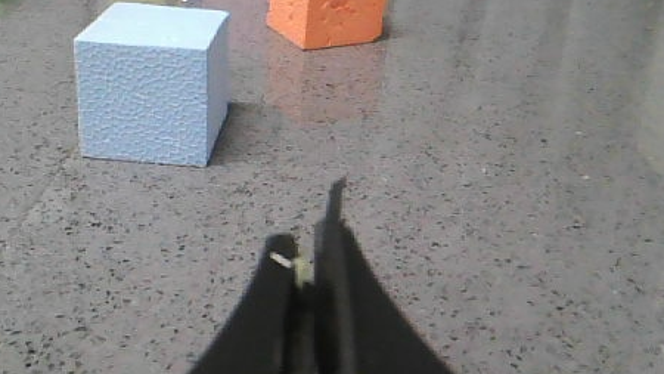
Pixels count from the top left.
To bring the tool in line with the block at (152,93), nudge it left.
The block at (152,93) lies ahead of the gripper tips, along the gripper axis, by 21 cm.
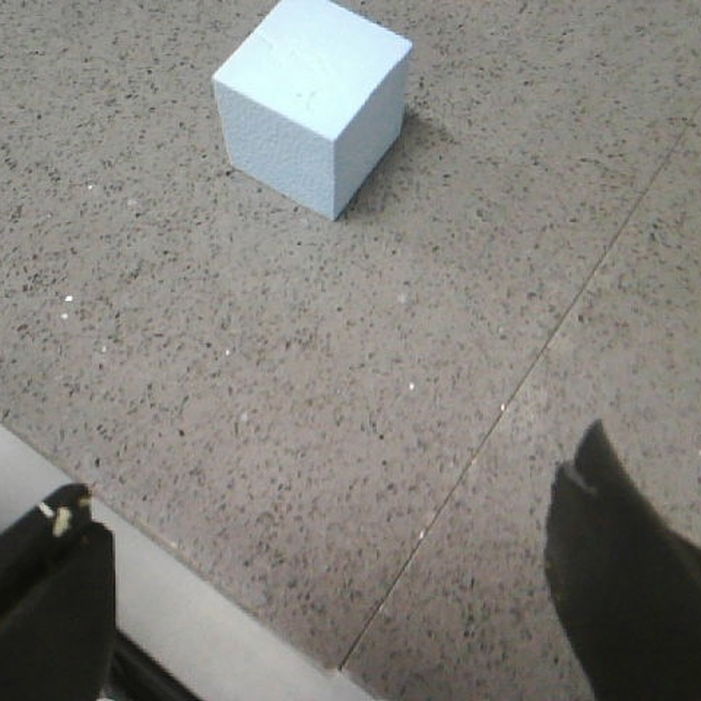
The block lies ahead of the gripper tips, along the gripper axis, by 20 cm.
